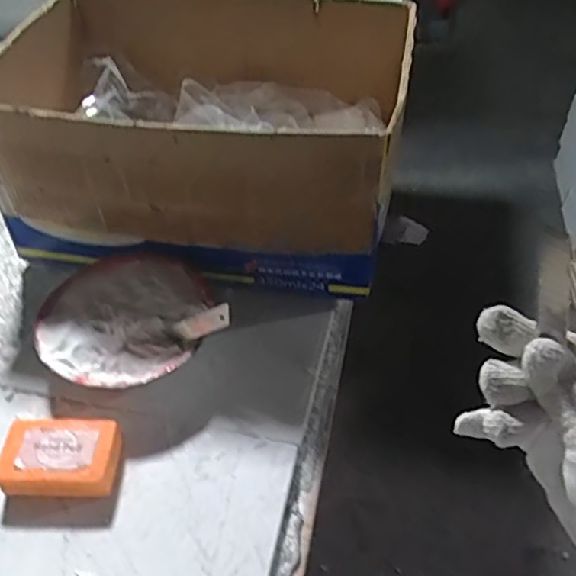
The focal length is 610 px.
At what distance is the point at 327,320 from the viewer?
0.651 metres

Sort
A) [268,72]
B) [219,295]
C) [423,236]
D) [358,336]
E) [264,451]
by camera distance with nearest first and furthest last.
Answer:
[264,451]
[219,295]
[423,236]
[268,72]
[358,336]

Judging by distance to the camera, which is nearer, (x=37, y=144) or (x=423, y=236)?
(x=37, y=144)

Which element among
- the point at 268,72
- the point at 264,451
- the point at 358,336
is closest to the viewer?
the point at 264,451

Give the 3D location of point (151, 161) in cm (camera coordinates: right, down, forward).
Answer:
(-12.4, -11.5, 56.6)

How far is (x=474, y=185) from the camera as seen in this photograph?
211.5cm

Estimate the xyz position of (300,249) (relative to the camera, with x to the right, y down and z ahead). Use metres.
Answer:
(0.013, -0.038, 0.624)

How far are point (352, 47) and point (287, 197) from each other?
11.39 inches

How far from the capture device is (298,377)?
1.995ft

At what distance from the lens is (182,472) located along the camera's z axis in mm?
524

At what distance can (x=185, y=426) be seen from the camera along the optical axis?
0.560 m

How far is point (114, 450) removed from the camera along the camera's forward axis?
51.9cm

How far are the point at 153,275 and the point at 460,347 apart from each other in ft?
2.961

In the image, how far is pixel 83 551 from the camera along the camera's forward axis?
1.566 ft

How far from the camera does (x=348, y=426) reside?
1386mm

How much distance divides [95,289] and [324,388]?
0.251 m

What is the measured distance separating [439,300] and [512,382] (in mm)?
1099

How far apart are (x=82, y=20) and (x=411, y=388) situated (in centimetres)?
95.6

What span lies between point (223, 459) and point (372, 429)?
35.11 inches

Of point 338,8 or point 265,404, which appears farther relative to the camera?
point 338,8

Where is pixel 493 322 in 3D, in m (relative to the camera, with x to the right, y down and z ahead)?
(0.114, 0.019, 0.341)

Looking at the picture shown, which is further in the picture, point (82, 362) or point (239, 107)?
point (239, 107)

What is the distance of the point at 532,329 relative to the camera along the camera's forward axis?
1.112 feet
